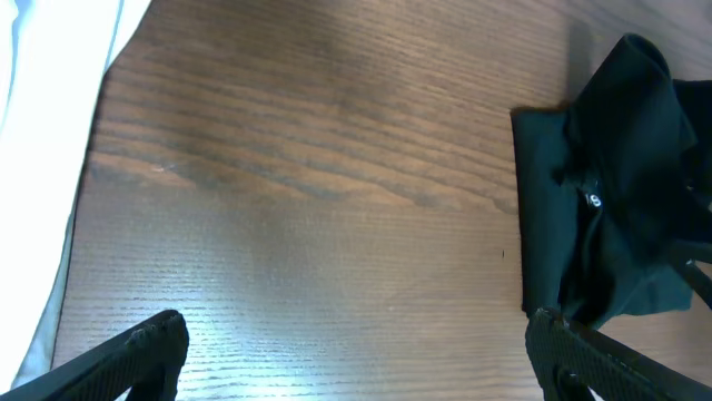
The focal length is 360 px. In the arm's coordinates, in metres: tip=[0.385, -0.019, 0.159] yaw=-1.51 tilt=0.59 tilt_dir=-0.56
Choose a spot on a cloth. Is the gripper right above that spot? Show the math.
Cloth: at (612, 154)
Spot straight below the gripper: (270, 251)
Error right in the image ≈ 0.290 m
Error up in the image ≈ 0.080 m
Image right, in the arm's axes = (cos(yaw), sin(yaw)) = (cos(-1.51), sin(-1.51)) = (0.061, -0.998)
Image up, in the arm's axes = (-sin(yaw), cos(yaw)) = (0.998, 0.061)
Move = error right * image right + error up * image up = 0.290 * (0.061, -0.998) + 0.080 * (0.998, 0.061) = (0.098, -0.285) m
New position = tip + move = (0.385, -0.019) + (0.098, -0.285) = (0.483, -0.304) m
Length of the move = sqrt(0.098^2 + (-0.285)^2) = 0.301 m
Lined up (within 0.02 m)? 0.301 >= 0.02, so no
